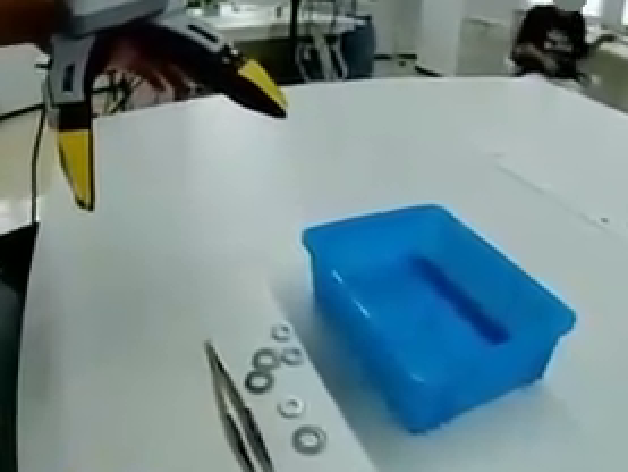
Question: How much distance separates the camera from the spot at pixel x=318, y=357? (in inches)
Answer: 12.4 in.

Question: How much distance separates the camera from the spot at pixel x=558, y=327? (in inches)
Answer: 9.9 in.

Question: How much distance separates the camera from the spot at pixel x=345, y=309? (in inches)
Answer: 11.9 in.

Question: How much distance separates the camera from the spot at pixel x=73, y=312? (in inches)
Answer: 14.2 in.

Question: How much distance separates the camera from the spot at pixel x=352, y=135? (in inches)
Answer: 27.8 in.

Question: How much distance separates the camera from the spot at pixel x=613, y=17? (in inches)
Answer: 181.8 in.

